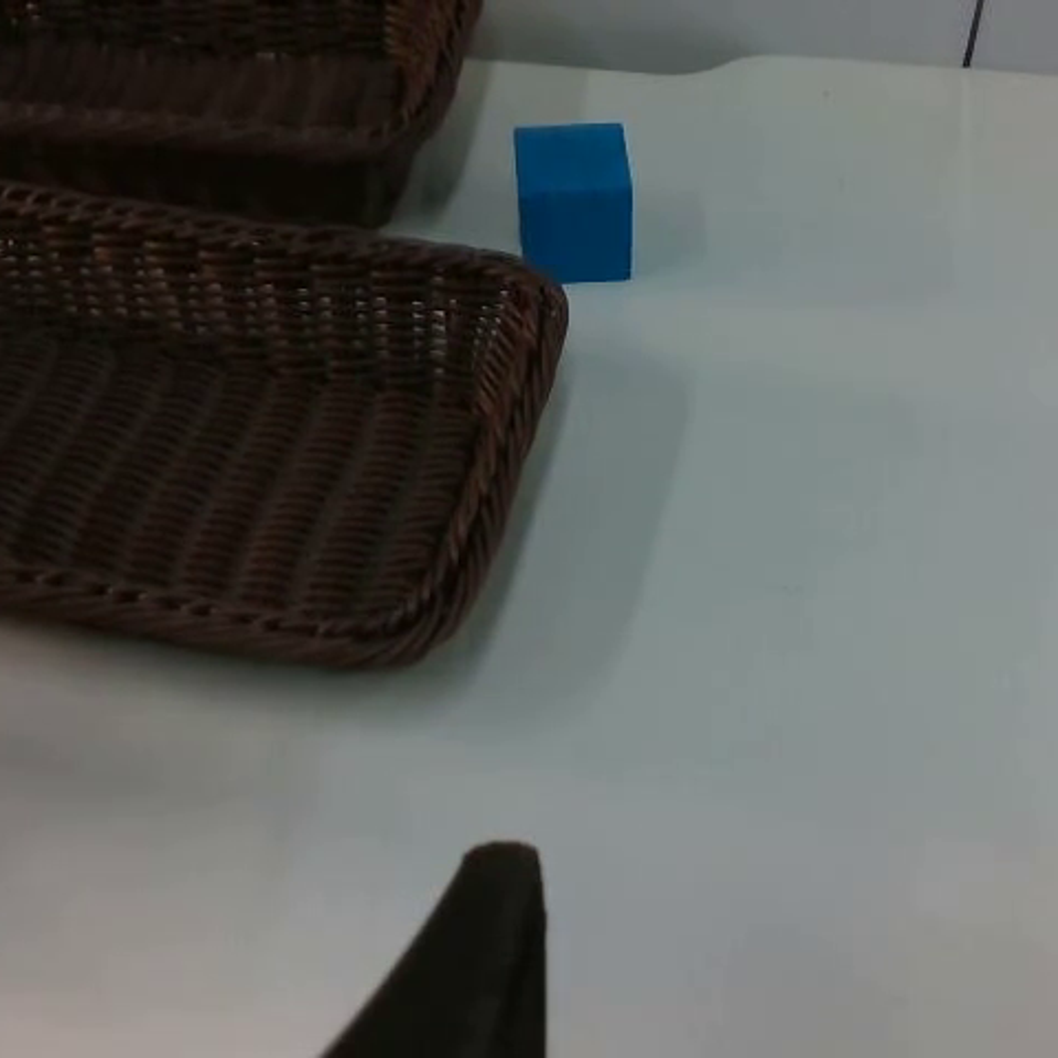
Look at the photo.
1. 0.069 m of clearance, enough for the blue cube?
Yes
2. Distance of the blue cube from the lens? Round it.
I'd estimate 0.58 m.
